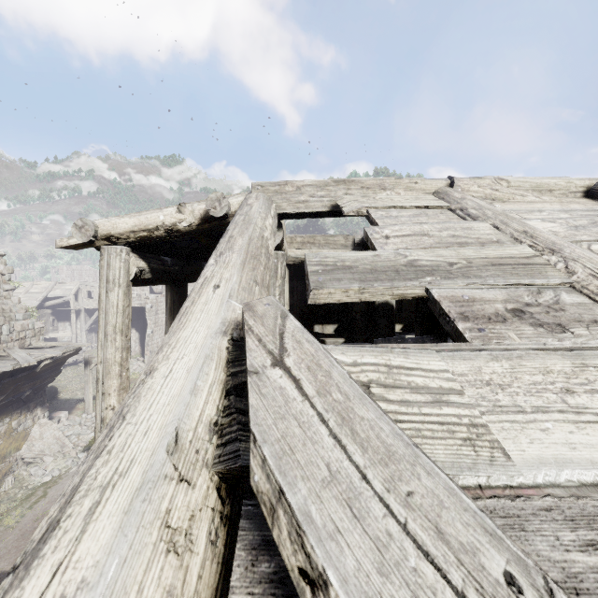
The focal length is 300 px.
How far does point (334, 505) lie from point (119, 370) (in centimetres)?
449

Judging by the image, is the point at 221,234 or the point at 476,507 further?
the point at 221,234

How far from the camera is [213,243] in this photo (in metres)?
6.05

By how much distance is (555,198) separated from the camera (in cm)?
385

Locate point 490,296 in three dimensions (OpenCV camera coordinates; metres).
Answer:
(1.20, -0.01, 1.88)

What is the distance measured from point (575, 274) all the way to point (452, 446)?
70.3 inches

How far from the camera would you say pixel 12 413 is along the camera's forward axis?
46.7 feet

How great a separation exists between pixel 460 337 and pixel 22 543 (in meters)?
16.8

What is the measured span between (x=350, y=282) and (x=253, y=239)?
97 centimetres

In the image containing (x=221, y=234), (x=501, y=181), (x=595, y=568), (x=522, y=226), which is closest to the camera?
(x=595, y=568)

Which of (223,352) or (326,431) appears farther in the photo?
(223,352)

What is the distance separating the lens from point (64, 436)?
1627cm

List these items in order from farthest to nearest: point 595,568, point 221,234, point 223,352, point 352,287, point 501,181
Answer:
1. point 221,234
2. point 501,181
3. point 352,287
4. point 223,352
5. point 595,568

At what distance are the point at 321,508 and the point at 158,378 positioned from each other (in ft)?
2.59

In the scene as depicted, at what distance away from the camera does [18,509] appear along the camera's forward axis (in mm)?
12281

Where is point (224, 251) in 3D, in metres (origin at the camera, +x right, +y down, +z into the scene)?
(-0.56, -0.36, 2.27)

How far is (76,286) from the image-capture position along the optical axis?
35.2 meters

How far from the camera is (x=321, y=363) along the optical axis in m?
1.11

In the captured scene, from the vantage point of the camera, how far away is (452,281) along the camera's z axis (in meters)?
2.02

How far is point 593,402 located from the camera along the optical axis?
3.80 feet

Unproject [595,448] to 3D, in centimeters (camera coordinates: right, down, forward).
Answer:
(99, 50, 100)

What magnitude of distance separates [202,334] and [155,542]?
795mm
